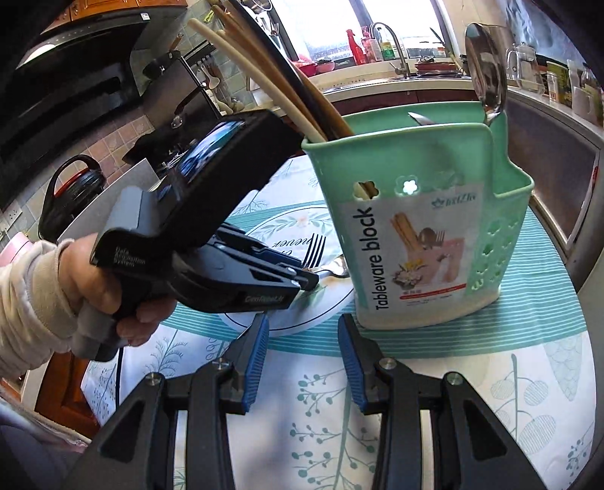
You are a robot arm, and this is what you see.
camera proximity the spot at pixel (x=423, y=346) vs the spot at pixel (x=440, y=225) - The spot at pixel (x=440, y=225)
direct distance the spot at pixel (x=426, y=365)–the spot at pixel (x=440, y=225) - 10.2 cm
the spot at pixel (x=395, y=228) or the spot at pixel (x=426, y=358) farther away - The spot at pixel (x=426, y=358)
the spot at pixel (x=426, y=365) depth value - 13.5 cm
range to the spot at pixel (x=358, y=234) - 11.1 cm
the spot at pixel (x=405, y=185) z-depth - 8.8 cm
